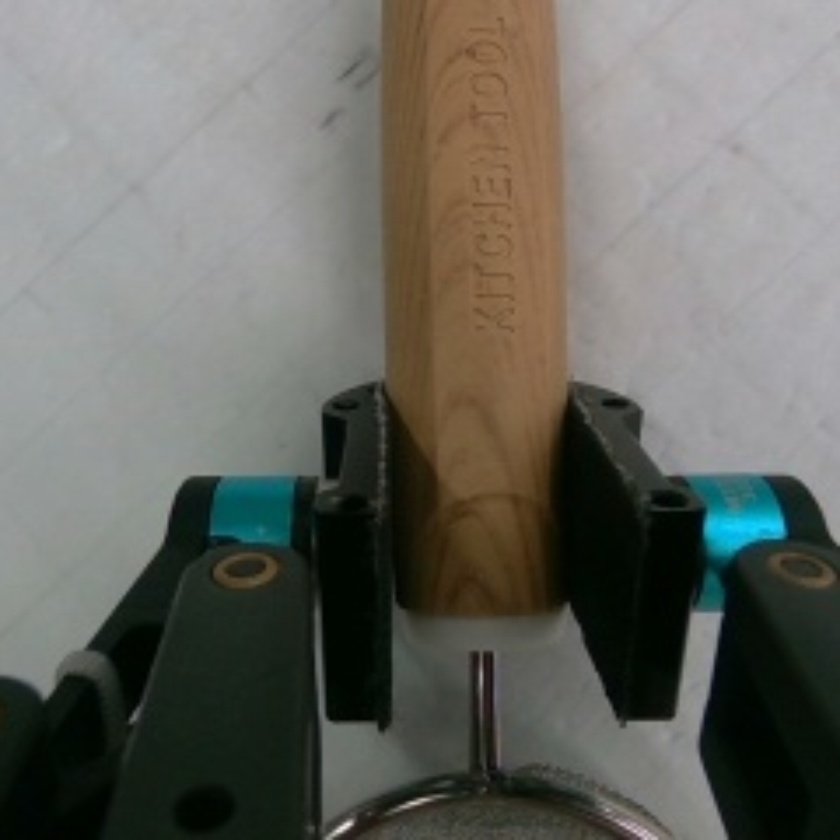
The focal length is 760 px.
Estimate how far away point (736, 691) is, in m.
0.065
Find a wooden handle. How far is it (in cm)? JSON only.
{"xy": [474, 232], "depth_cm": 8.4}
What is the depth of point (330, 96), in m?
0.120
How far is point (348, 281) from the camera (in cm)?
11.7
